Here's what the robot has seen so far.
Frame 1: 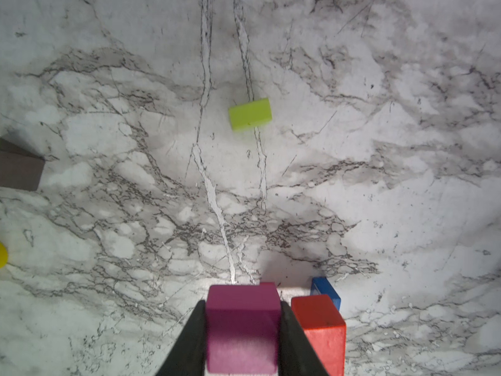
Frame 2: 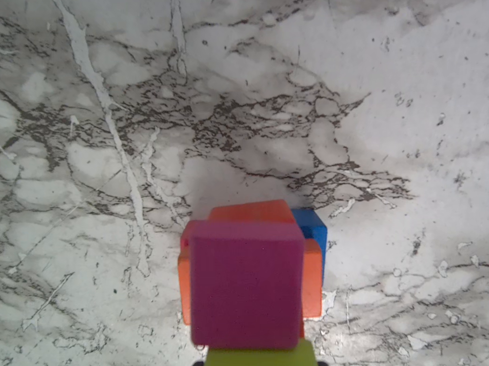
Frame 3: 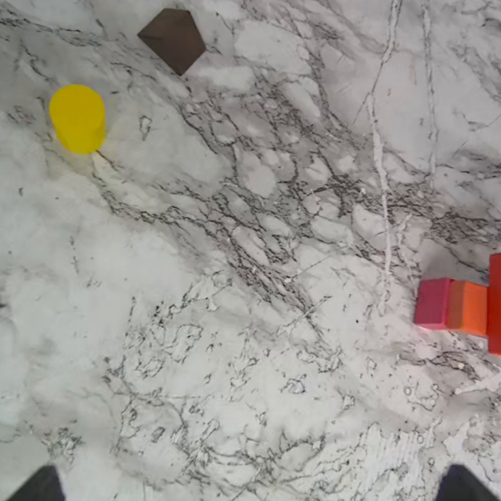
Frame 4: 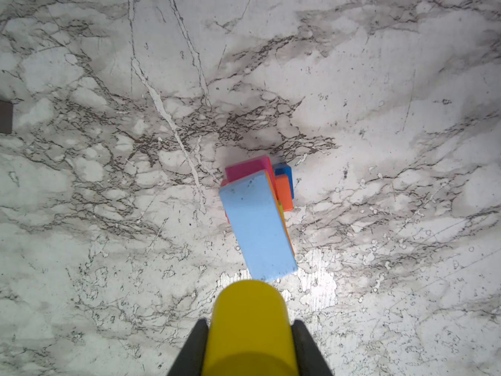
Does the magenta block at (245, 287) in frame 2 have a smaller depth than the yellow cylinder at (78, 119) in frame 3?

Yes.

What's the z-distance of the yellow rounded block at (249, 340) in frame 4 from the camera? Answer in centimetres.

7.2 centimeters.

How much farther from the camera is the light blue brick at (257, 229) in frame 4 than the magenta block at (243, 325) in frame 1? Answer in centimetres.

6.5 centimeters.

